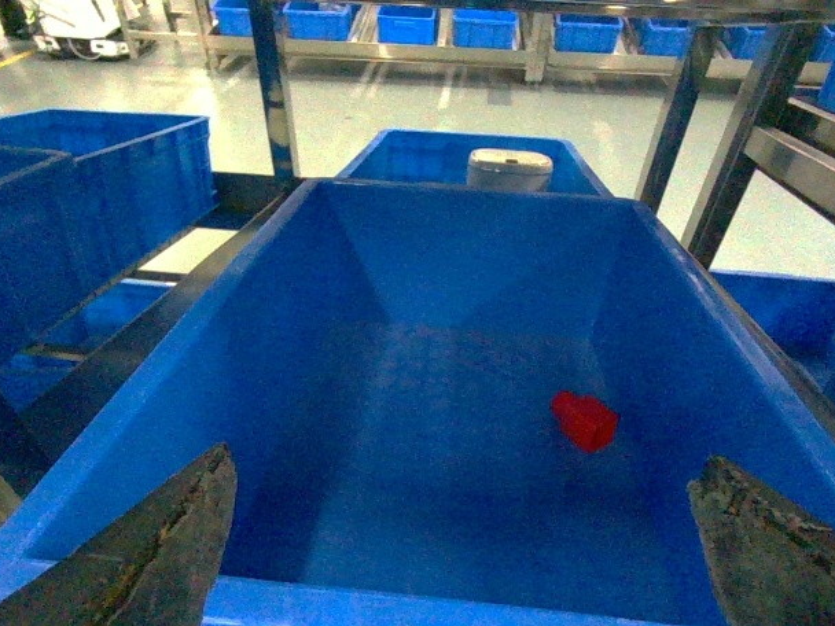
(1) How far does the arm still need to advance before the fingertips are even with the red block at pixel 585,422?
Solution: 12.2in.
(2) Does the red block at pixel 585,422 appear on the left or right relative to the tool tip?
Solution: Right.
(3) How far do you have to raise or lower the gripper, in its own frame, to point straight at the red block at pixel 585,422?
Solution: 9.3in down.
